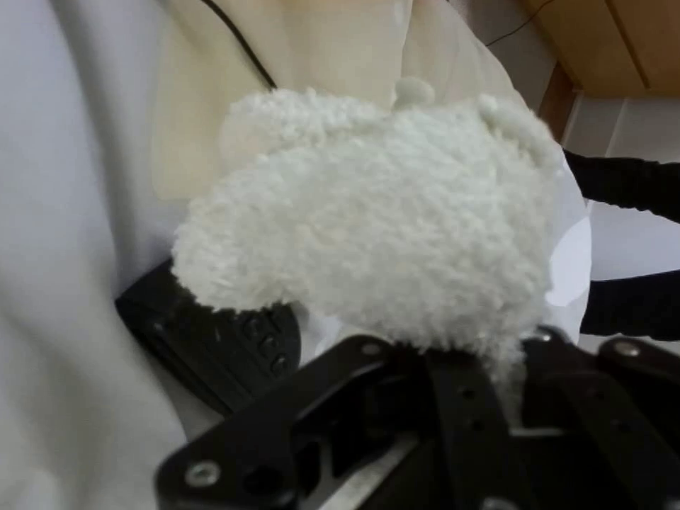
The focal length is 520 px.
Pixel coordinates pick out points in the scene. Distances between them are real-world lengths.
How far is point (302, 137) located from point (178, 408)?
0.596ft

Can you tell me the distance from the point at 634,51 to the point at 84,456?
1.77 m

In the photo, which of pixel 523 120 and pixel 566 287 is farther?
pixel 566 287

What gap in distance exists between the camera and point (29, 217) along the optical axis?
0.20 metres

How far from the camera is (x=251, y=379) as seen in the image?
257mm

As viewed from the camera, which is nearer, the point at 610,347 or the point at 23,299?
the point at 610,347

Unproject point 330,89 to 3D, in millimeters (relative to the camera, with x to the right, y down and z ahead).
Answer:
(-5, -90, 284)

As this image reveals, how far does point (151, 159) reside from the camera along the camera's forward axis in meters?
0.23

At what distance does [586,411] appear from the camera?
89mm

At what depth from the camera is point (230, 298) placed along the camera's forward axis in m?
0.13

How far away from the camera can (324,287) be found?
0.13 metres

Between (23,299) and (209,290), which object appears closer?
(209,290)

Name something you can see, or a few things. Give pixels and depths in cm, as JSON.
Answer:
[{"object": "teddy bear", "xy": [396, 219], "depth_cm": 11.9}, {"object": "clock radio", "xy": [211, 348], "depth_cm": 24.0}]

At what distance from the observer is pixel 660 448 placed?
0.08 m

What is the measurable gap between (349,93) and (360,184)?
0.19 m

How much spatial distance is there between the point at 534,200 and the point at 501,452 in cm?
6.7

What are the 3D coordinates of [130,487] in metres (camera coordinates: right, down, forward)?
(-0.094, 0.105, 0.238)

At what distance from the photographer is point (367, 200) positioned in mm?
121
